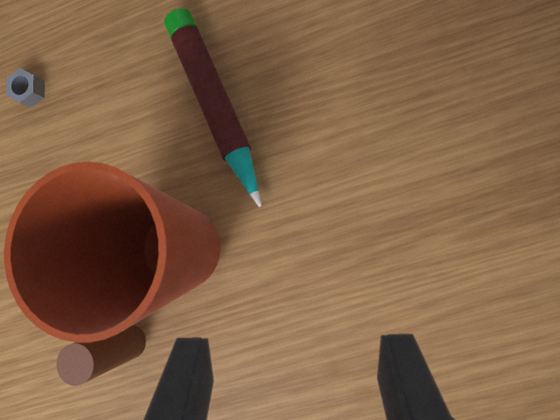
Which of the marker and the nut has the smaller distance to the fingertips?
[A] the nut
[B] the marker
[B]

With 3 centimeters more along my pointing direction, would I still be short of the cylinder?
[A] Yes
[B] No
[A]

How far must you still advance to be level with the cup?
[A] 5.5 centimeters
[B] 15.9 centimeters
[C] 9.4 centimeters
[C]

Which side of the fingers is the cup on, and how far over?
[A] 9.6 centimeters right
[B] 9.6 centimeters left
[B]

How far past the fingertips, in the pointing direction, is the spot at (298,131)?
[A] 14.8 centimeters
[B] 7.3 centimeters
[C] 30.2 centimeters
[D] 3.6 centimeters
[A]

